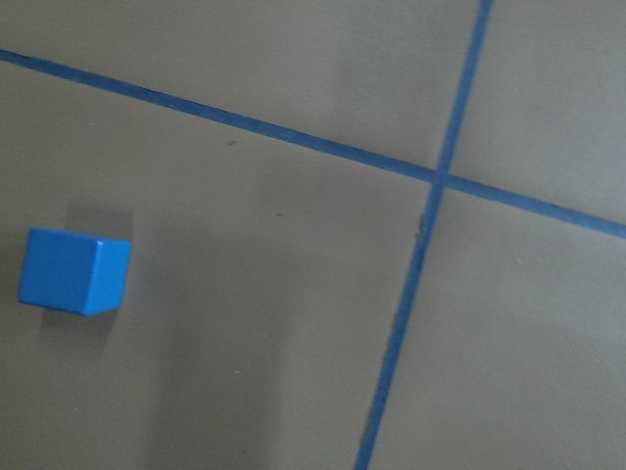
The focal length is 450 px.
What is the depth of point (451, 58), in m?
0.349
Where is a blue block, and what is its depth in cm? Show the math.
Position in the image: (72, 269)
Edge pixels: (67, 311), (80, 233)
Size in pixels = √((80 − 67)² + (311 − 233)²) = 79 px
Real size ≈ 5.0 cm
Depth = focal length × real size / size in pixels = 450 × 5.0 / 79 = 28.5 cm
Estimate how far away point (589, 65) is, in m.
0.349
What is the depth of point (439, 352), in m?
0.343
